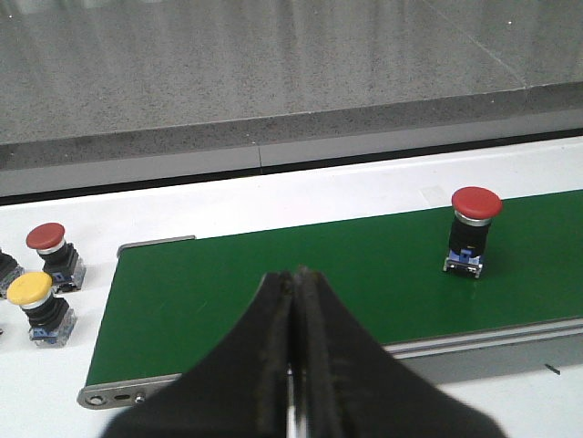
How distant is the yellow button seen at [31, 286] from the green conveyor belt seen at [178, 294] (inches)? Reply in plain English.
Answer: Straight-line distance, the green conveyor belt seen at [178, 294] to the yellow button seen at [31, 286]: 5.4 in.
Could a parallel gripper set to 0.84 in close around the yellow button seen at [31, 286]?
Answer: no
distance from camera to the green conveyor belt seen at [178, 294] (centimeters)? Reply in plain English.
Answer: In camera coordinates, the green conveyor belt seen at [178, 294] has a depth of 40.7 cm.
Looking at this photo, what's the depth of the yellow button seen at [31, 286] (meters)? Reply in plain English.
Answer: The yellow button seen at [31, 286] appears at a camera distance of 0.414 m.
